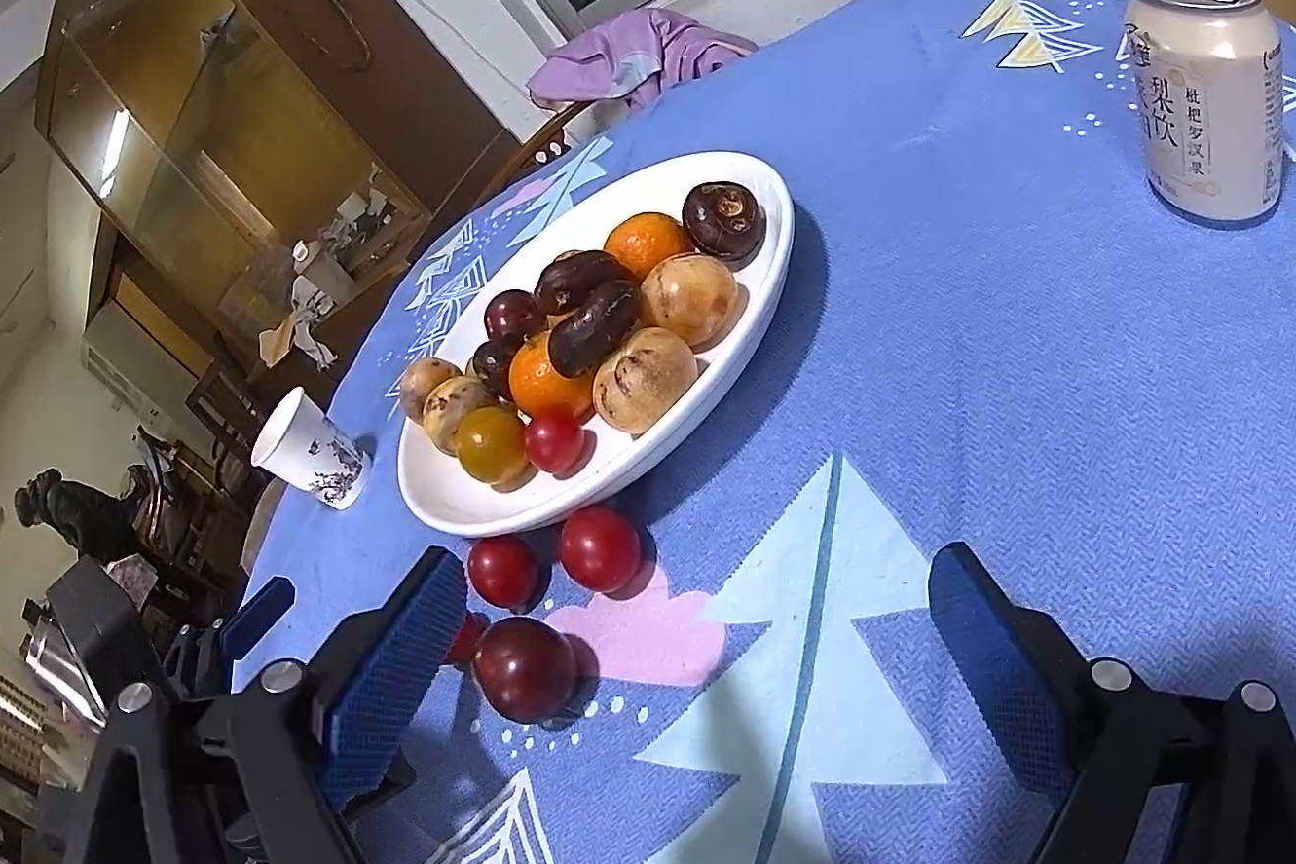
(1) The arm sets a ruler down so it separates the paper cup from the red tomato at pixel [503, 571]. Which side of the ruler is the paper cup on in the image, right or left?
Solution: left
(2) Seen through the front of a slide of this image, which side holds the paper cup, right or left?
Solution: left
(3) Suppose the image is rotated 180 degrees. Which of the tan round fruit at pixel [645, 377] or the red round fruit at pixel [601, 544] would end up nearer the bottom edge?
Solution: the tan round fruit
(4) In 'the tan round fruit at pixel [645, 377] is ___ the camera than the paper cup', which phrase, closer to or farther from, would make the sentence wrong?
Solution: farther from
